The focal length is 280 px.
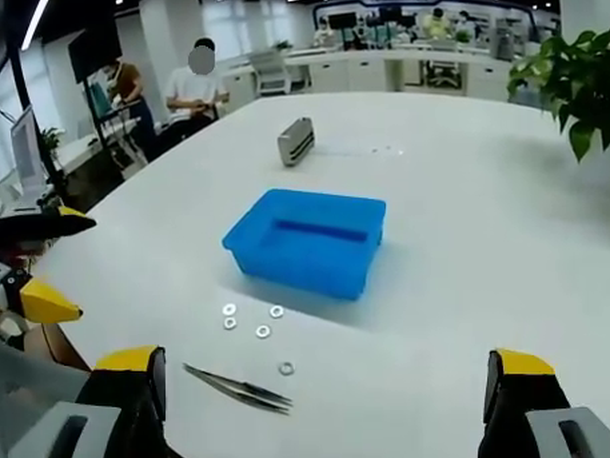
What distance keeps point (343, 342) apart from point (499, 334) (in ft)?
0.525

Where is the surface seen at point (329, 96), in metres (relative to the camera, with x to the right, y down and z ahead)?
(0.089, -0.514, 1.013)

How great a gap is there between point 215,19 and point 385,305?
16.641 feet

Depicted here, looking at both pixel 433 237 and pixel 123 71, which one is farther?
pixel 123 71

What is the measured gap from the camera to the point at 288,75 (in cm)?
239.7

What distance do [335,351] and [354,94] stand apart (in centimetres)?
99.4

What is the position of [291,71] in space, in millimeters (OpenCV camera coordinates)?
(-160, -1616, 2587)

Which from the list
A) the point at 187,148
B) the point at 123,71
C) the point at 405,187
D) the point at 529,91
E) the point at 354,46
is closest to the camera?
the point at 405,187

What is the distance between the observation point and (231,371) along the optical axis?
0.251 metres

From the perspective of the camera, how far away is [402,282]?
301 millimetres

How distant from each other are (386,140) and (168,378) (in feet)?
1.987

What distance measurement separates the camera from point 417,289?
0.289m

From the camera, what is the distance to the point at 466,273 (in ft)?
0.947

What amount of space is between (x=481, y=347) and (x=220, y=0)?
542.1cm

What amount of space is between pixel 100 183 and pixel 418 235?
2573 millimetres

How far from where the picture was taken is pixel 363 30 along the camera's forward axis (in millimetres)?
3838

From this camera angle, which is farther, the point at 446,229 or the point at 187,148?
the point at 187,148

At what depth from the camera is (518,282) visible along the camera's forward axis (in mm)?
256

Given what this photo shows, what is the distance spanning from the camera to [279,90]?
2511 mm

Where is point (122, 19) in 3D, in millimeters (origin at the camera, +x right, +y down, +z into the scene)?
(-2894, -3103, 2712)

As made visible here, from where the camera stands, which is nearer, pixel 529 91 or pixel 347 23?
pixel 529 91

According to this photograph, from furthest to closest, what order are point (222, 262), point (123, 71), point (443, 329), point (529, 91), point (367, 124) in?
point (529, 91)
point (123, 71)
point (367, 124)
point (222, 262)
point (443, 329)

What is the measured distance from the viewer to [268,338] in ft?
0.908
